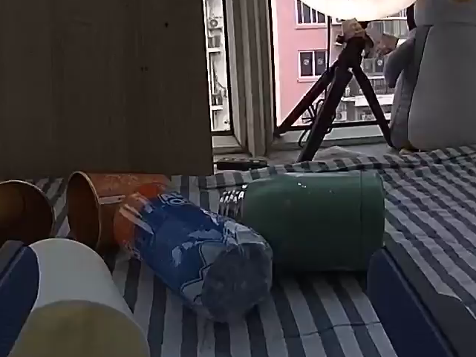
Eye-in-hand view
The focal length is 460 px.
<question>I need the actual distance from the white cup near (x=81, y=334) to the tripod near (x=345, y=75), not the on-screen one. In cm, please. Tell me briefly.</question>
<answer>About 50.1 cm apart.</answer>
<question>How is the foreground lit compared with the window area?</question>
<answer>Dim, with a much brighter background</answer>
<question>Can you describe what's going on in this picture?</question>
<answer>Several cups and bottle-like containers lie on their sides on a cloth-covered surface, with the gripper's dark fingers at the lower edges. Behind them are a wooden panel, a window, a black tripod with a bright lamp, and part of a large grey plush toy. A pink building can be seen outside.</answer>
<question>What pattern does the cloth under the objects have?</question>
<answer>Stripes</answer>
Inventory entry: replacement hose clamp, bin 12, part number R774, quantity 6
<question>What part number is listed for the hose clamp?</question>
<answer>The hose clamp's part number is R774.</answer>
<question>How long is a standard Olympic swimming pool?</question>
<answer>50 metres</answer>
